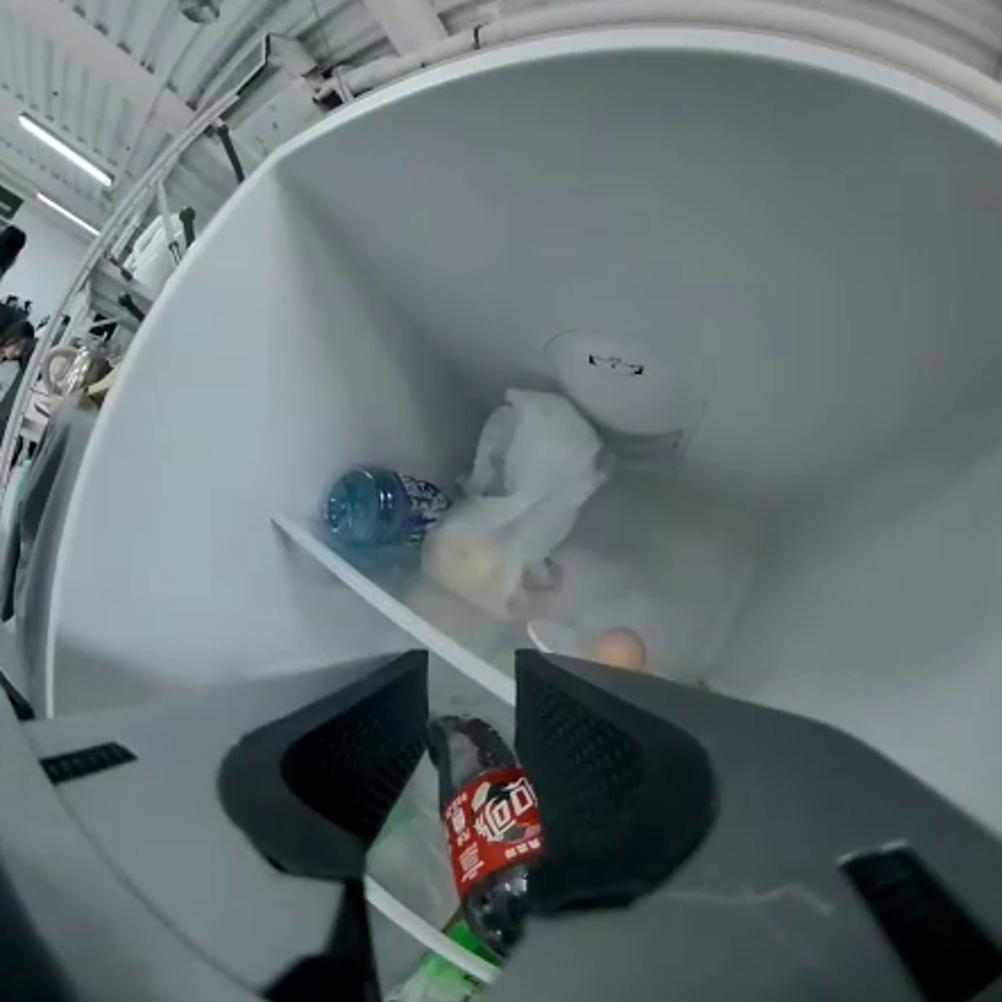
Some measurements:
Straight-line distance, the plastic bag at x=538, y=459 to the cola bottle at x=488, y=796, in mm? 265 millimeters
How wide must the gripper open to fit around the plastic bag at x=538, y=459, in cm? 10.7 centimeters
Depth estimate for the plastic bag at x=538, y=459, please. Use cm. 26.5 centimeters
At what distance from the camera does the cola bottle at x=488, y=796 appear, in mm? 208 millimeters
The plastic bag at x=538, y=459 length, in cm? 18.8 centimeters
